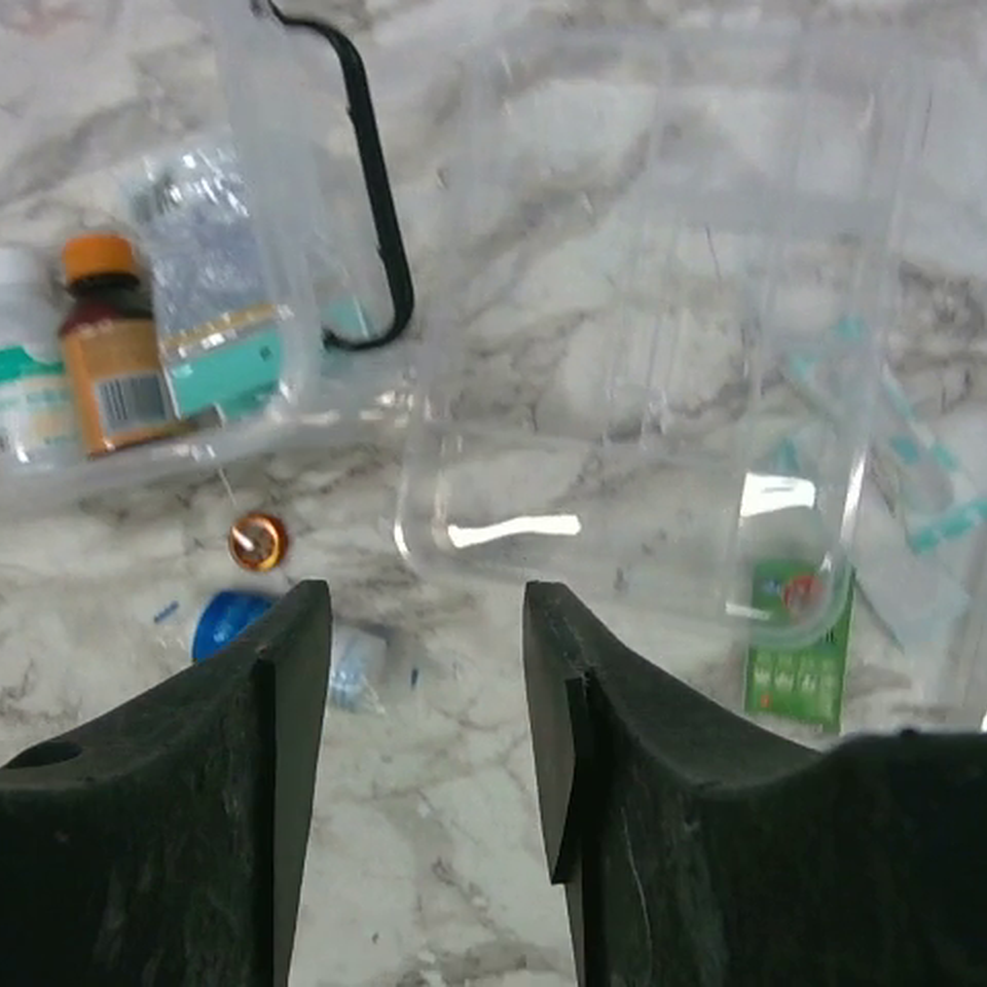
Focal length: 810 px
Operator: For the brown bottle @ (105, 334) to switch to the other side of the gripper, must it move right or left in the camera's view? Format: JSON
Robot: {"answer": "right"}
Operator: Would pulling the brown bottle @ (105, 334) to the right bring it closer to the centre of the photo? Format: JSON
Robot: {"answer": "yes"}
